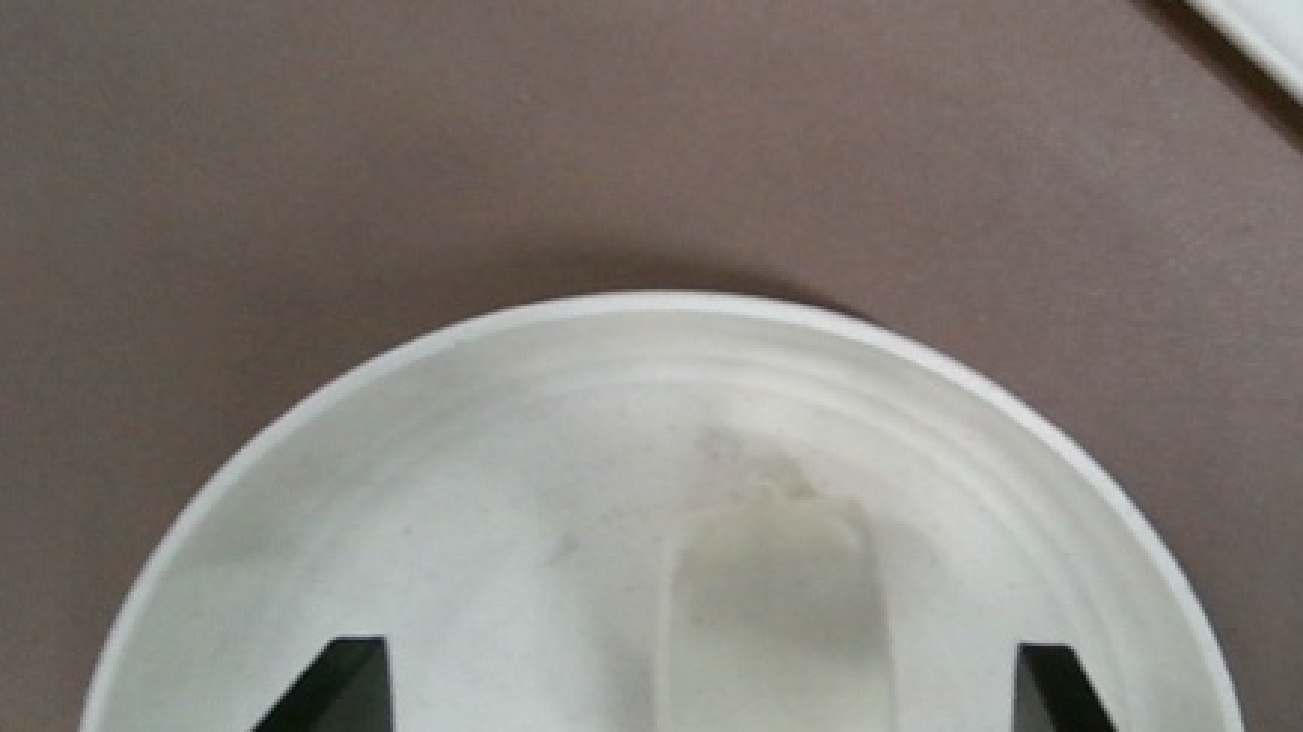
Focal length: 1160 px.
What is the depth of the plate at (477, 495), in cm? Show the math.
Actual size ≈ 17.6 cm
Edge pixels: (111, 638), (1212, 638)
Size in the image = 1212 − 111 = 1101 px
Depth = focal length × actual size / size in the image = 1160 × 17.6 / 1101 = 18.5 cm
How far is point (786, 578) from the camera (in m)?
0.178
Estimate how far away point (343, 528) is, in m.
0.200
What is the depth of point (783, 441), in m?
0.197
